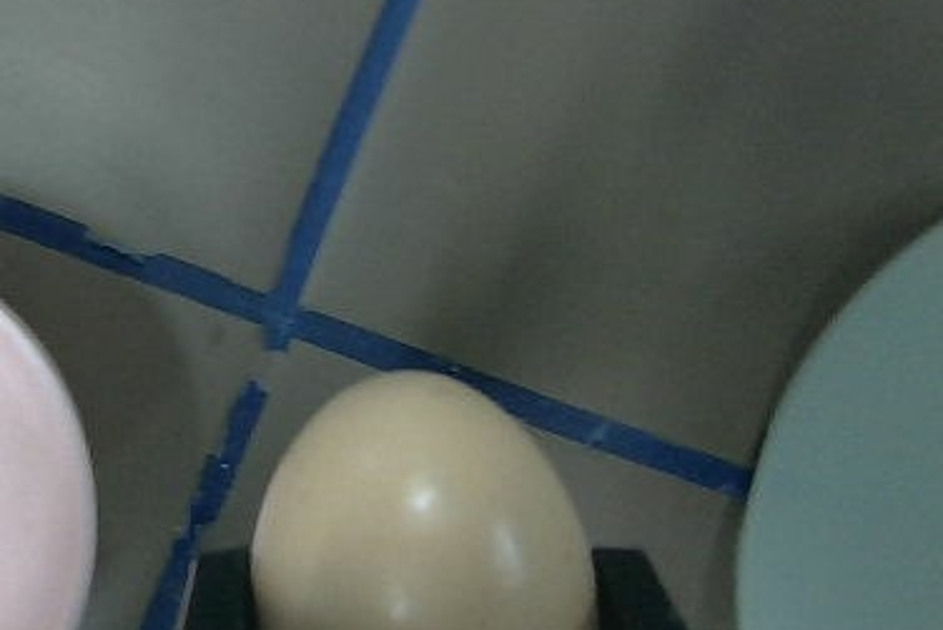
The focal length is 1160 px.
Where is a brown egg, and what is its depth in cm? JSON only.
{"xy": [425, 581], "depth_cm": 13.3}
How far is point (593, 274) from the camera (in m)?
0.353
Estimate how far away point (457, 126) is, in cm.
34.8
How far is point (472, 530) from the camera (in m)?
0.136
